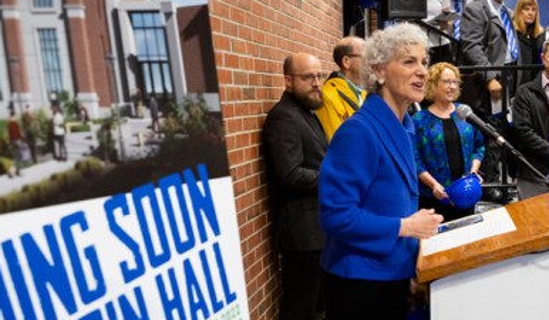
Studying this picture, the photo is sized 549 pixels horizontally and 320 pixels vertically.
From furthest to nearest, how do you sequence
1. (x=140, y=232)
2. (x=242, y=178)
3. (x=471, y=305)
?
(x=242, y=178)
(x=471, y=305)
(x=140, y=232)

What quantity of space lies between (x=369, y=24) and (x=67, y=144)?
6775mm

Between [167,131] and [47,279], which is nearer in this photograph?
[47,279]

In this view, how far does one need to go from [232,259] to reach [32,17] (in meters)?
0.72

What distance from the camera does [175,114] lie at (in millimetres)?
1521

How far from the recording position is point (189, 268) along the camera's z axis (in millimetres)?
1439

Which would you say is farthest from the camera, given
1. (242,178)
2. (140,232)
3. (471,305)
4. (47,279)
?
(242,178)

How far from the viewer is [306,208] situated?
2.81 meters

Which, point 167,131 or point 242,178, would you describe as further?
point 242,178

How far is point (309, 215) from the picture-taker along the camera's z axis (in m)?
2.81

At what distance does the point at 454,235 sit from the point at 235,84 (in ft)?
4.20

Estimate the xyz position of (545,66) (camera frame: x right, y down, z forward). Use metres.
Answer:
(1.59, -0.55, 3.56)

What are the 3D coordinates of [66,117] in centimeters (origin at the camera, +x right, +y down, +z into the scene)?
(-39, -8, 124)

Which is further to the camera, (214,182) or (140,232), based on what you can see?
(214,182)

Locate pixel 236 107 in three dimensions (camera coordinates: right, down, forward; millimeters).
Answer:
(-153, -218, 2667)

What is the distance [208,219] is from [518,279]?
0.81 meters

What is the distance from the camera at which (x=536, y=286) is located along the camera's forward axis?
5.04 ft

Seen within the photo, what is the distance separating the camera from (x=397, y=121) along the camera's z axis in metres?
1.76

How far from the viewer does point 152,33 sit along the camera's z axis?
1484 millimetres

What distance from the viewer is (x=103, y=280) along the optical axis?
48.0 inches

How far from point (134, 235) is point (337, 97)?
1.97 m

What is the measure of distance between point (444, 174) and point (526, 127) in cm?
57

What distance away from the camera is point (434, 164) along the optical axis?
3519 mm
